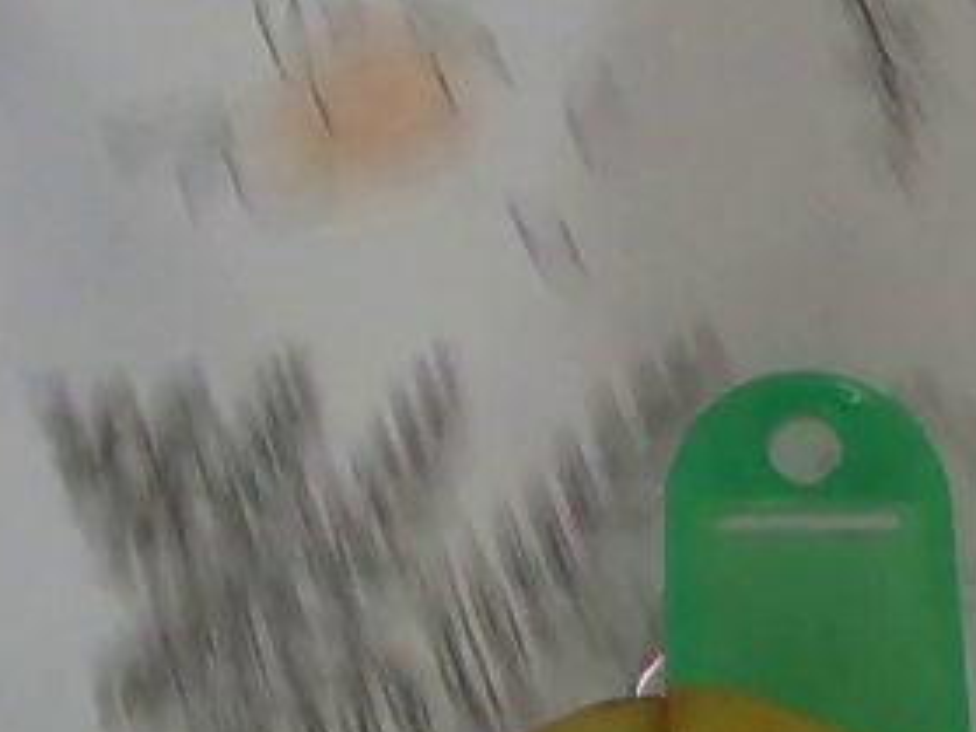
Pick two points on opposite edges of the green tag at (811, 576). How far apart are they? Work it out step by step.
Actual size ≈ 2.2 cm
Opposite edges: (661, 584), (961, 570)
Size in the image = sqrt((961 - 661)^2 + (584 - 570)^2) = 300 px
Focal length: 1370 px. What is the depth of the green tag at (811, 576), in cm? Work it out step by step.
Distance from the camera = focal length * actual size / size in the image = 1370 * 2.2 / 300 = 10.0 cm
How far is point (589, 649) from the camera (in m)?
0.104
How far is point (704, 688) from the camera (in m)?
0.089
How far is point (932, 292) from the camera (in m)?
0.113
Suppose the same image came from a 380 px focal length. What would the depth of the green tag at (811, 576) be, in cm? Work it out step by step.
Distance from the camera = focal length * actual size / size in the image = 380 * 2.2 / 300 = 2.8 cm
